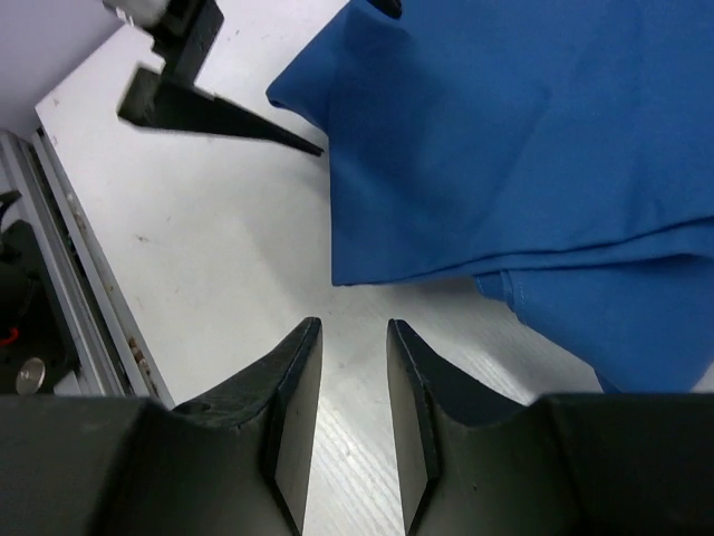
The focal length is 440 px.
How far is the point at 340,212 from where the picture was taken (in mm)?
234

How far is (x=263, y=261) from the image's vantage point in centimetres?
31.2

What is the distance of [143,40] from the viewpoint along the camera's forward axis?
1.656ft

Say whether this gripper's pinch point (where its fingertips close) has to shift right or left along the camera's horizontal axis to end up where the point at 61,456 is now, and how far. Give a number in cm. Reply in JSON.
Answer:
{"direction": "left", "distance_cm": 1.8}

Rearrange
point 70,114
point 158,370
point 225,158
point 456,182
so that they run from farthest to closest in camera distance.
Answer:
1. point 70,114
2. point 225,158
3. point 158,370
4. point 456,182

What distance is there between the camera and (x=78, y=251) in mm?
401

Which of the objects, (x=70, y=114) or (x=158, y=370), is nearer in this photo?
(x=158, y=370)

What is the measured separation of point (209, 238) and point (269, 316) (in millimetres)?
93

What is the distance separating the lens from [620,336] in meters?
0.148

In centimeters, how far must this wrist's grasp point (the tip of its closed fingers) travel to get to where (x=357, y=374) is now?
11.4

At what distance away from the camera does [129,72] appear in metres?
0.489

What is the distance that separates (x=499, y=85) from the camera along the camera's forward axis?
204mm

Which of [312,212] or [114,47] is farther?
[114,47]

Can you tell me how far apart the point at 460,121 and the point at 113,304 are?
304 mm

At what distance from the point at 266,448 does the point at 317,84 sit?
0.249 metres

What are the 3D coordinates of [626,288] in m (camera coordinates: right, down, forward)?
(0.094, 0.008, 0.150)

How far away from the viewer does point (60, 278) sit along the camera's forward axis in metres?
0.384

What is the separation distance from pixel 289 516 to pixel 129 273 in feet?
1.078

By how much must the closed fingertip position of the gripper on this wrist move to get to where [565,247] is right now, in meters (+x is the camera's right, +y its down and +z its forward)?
(0.078, -0.026, 0.006)

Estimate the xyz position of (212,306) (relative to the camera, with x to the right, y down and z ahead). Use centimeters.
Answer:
(-10.2, 2.9, 31.4)

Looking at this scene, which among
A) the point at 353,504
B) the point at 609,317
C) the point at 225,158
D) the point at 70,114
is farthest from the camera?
the point at 70,114

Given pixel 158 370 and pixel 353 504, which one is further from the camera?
pixel 158 370

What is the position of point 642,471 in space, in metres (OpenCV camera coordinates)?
(0.020, 0.014, 0.030)

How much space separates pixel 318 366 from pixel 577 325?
0.090 metres

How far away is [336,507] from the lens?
0.231 metres

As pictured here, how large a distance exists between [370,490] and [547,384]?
105 mm

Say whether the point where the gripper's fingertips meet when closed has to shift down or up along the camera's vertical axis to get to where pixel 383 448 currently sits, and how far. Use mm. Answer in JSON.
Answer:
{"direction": "down", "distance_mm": 78}
